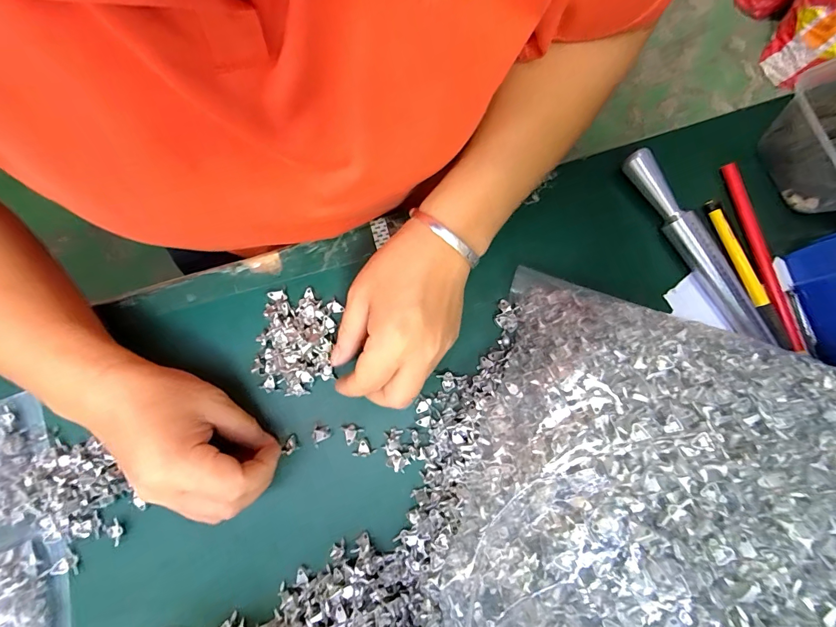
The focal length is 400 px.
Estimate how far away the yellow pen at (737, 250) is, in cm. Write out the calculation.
Opposite edges: (708, 202), (764, 306)
True span across the view ≈ 9.3 cm
Apparent span = √((764 − 708)² + (306 − 202)²) = 118 px
Distance from the camera = focal length × true span / apparent span = 400 × 9.3 / 118 = 31.5 cm
